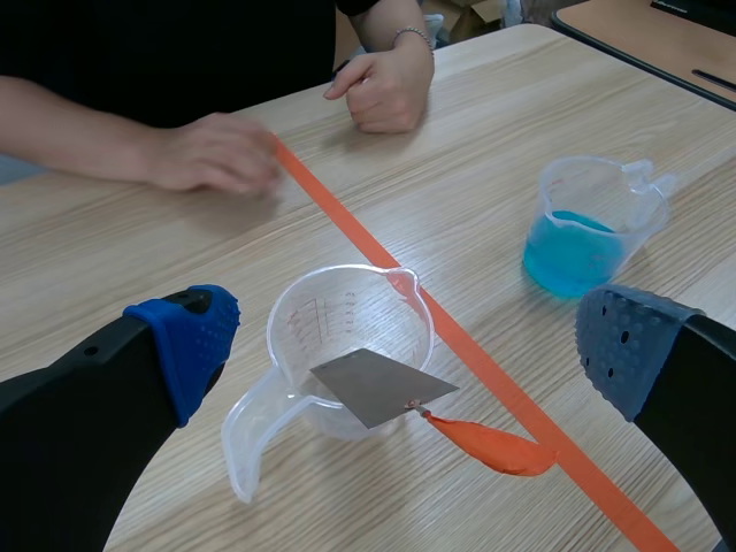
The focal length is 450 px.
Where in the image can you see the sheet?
(375, 389)

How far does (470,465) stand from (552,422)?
6.7 cm

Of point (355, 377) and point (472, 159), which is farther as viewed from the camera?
point (472, 159)

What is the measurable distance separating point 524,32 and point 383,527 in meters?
0.739

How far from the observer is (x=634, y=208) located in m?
0.362

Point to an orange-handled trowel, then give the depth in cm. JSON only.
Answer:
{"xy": [490, 446], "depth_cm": 14.2}

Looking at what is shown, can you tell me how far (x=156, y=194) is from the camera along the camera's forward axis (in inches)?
17.75

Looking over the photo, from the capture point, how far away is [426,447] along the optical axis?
300 mm

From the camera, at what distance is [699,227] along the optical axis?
0.443 meters

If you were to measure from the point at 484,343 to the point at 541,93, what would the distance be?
0.410 m

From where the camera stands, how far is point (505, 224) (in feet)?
1.436

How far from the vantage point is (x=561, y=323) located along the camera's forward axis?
1.200ft

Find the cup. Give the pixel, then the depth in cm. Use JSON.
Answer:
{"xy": [344, 334], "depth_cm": 33.2}

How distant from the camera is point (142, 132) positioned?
0.434m

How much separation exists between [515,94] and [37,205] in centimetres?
56.6

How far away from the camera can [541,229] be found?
0.348 metres

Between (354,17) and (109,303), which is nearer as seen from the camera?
(109,303)

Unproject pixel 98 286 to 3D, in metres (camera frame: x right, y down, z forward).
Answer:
(-0.230, 0.001, 0.377)

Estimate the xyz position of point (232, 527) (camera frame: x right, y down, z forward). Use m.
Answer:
(-0.083, 0.144, 0.267)

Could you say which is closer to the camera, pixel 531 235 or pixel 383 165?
pixel 531 235
